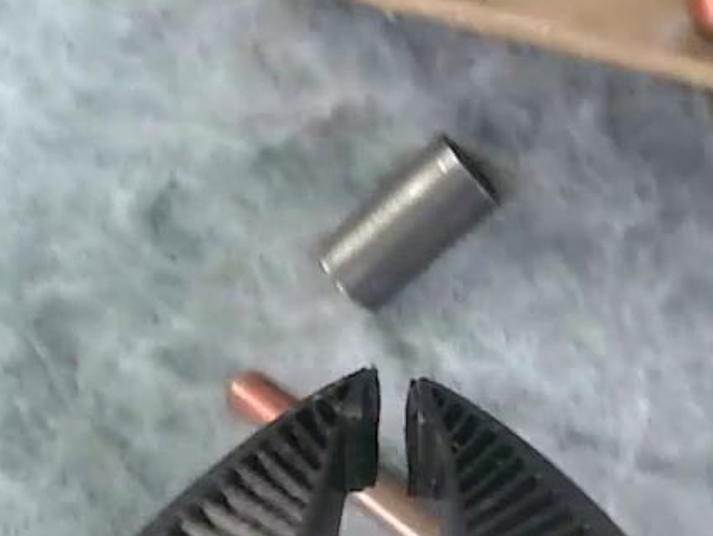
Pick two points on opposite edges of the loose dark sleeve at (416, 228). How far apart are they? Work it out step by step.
Physical size ≈ 1.8 cm
Opposite edges: (379, 185), (438, 254)
Size in the image = √((438 − 379)² + (254 − 185)²) = 91 px
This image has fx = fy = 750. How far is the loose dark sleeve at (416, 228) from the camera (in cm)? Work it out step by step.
Depth = focal length × physical size / size in the image = 750 × 1.8 / 91 = 14.8 cm
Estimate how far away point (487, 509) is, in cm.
9.7
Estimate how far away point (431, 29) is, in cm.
15.2
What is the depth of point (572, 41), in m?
0.112
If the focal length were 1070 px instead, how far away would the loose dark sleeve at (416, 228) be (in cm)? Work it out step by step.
Depth = focal length × physical size / size in the image = 1070 × 1.8 / 91 = 21.2 cm
